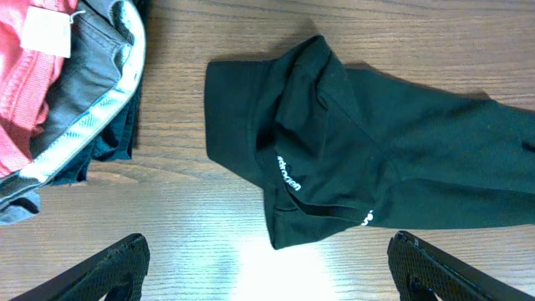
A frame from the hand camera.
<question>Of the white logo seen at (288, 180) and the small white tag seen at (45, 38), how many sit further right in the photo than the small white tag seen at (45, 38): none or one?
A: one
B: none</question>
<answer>A</answer>
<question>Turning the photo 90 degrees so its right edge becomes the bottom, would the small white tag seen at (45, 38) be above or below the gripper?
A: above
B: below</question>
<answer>A</answer>
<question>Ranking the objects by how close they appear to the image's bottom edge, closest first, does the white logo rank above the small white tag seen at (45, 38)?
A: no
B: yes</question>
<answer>B</answer>
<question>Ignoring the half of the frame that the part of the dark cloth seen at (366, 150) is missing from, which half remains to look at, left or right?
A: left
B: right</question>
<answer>B</answer>
